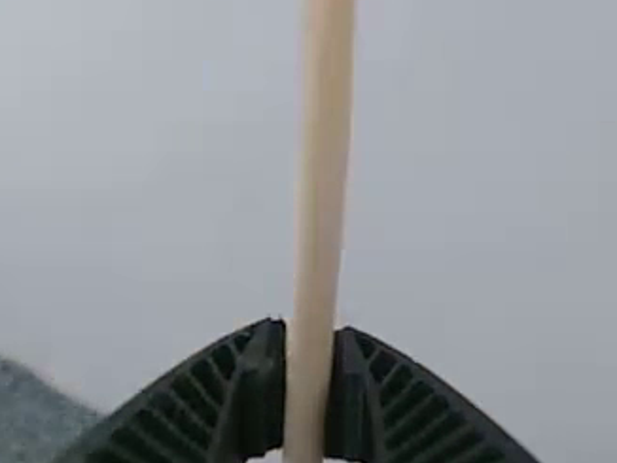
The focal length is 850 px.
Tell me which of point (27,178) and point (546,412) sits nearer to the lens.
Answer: point (546,412)
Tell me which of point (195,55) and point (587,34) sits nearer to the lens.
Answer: point (587,34)
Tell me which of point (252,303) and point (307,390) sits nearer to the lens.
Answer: point (307,390)
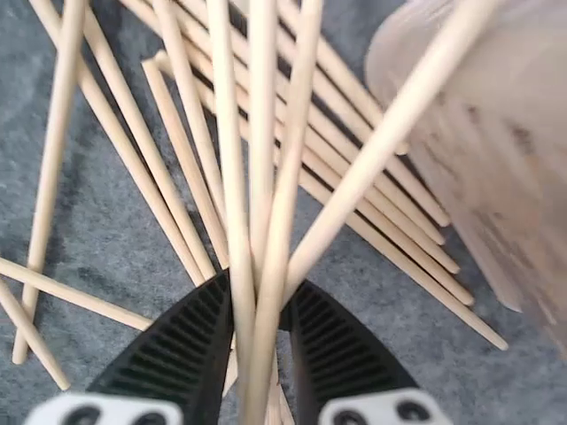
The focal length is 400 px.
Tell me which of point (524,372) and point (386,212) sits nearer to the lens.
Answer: point (386,212)
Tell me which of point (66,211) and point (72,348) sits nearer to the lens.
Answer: point (66,211)
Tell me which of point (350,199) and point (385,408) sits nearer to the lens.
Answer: point (385,408)
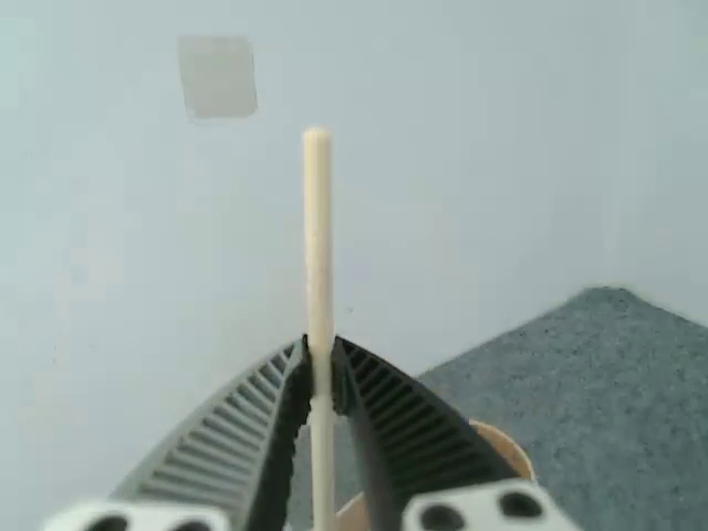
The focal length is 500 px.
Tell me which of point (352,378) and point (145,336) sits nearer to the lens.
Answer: point (352,378)
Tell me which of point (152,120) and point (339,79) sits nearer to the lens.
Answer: point (152,120)
